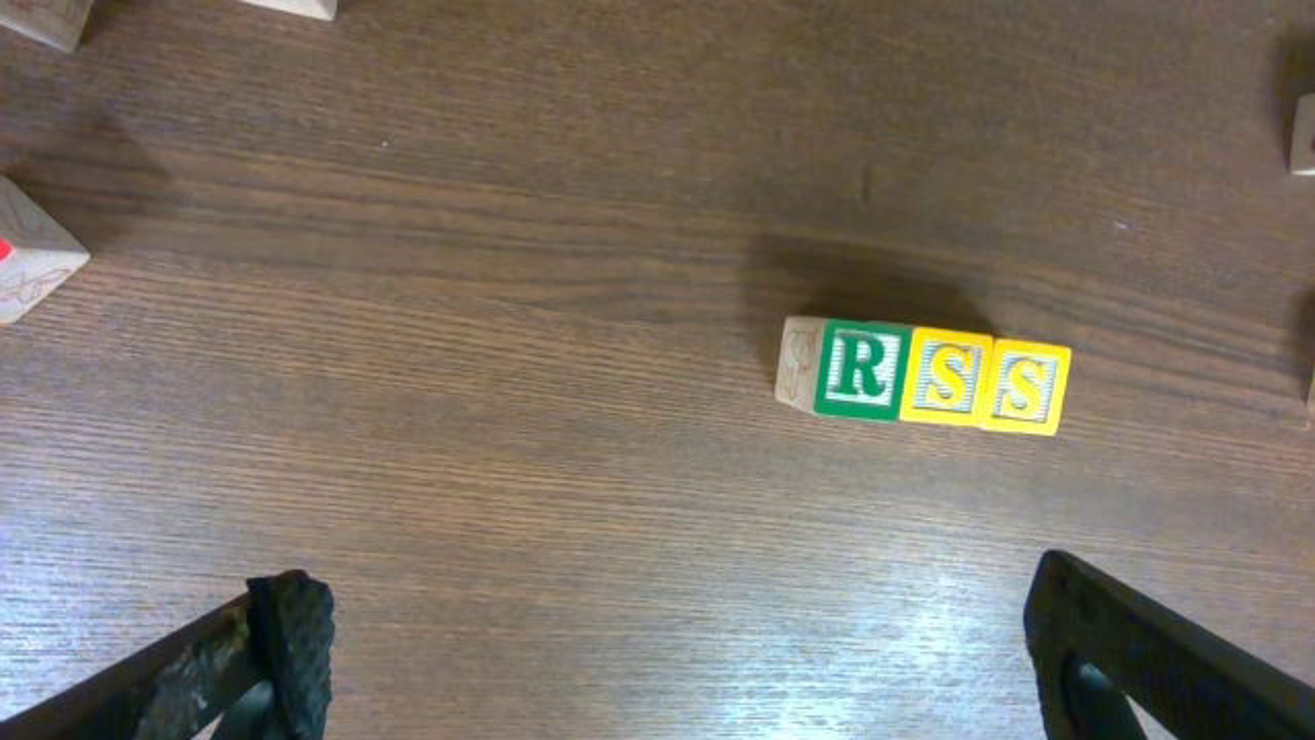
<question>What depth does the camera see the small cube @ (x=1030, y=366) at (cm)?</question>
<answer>22.0 centimeters from the camera.</answer>
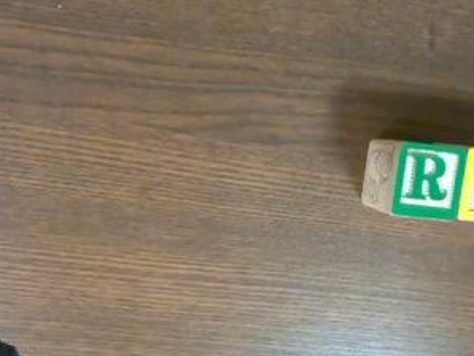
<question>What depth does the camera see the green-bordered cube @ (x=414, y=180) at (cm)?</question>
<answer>20.5 centimeters from the camera.</answer>
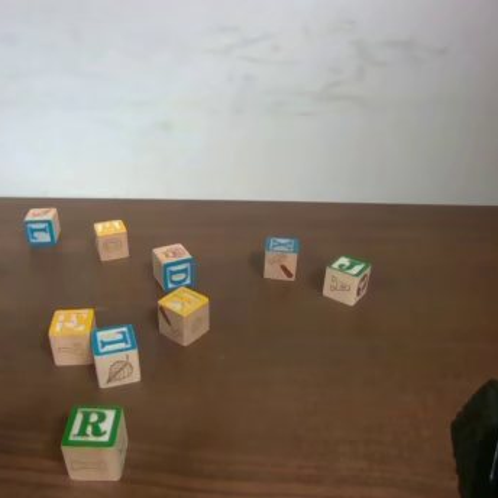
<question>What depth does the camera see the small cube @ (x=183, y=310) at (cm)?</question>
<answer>36.2 centimeters from the camera.</answer>
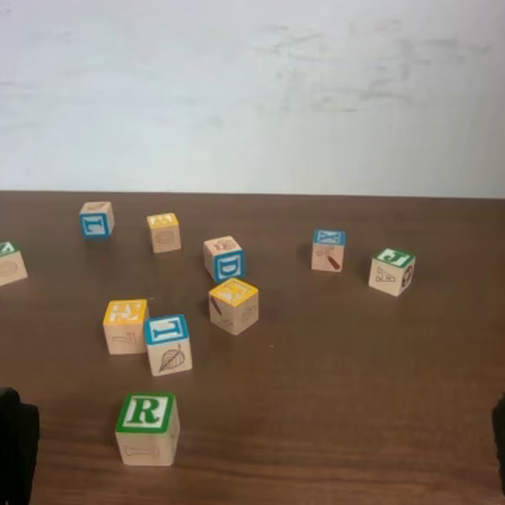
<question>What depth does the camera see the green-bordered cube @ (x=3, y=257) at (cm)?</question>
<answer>43.4 centimeters from the camera.</answer>
